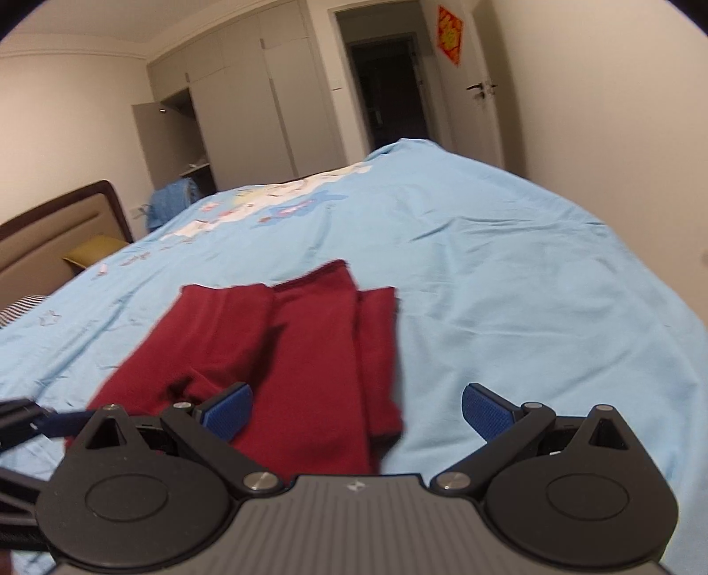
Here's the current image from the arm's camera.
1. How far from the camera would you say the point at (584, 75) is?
Approximately 107.1 cm.
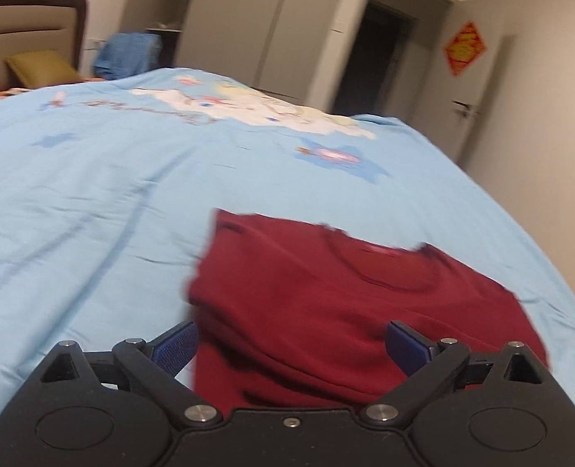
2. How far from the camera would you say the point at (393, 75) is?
Approximately 364.7 cm.
